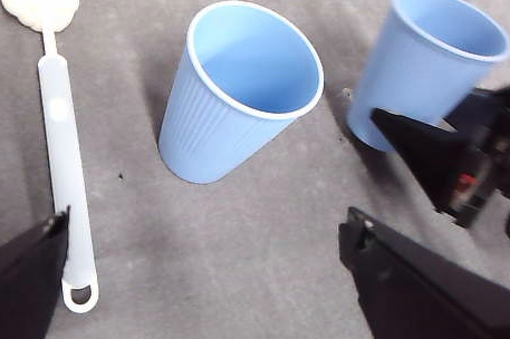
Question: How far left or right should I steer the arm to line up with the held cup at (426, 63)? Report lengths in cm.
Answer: Right 14.1 centimetres

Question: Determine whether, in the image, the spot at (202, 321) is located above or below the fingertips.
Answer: Below

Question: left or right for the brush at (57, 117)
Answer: Left

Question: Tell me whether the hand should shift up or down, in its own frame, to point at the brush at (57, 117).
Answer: Down

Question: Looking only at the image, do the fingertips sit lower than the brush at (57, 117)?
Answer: Yes

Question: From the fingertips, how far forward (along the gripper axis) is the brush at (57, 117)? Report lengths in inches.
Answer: 7.2 inches

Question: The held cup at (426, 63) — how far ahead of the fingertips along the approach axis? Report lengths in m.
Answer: 0.205 metres

